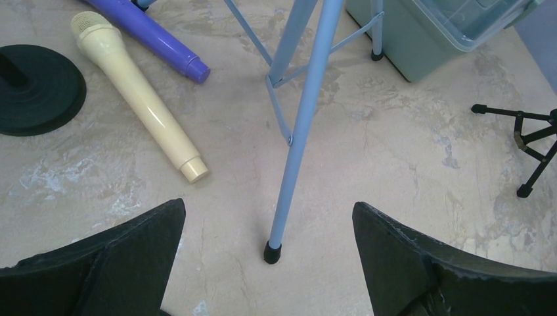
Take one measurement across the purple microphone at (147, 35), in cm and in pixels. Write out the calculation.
Actual size ≈ 3.0 cm
Endpoints: (142, 42), (156, 23)
Apparent size = √((156 - 142)² + (42 - 23)²) = 24 px
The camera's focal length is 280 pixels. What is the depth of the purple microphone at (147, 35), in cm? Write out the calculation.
Depth = focal length × actual size / apparent size = 280 × 3.0 / 24 = 35.0 cm
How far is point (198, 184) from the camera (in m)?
0.338
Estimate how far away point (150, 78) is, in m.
0.365
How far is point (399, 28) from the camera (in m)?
0.427
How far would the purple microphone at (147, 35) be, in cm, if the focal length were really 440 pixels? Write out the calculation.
Depth = focal length × actual size / apparent size = 440 × 3.0 / 24 = 55.0 cm
